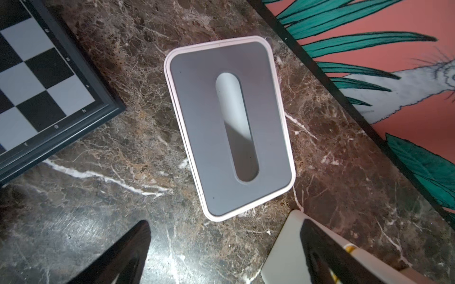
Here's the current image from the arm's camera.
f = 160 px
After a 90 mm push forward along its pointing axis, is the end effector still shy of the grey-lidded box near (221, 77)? Yep.
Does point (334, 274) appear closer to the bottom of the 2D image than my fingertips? Yep.
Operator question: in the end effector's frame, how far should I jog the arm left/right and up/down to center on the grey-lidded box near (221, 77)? Left: 2 mm; up: 64 mm.
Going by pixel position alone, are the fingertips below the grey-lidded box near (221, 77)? Yep.
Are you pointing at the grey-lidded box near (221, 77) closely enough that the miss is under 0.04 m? Nope.
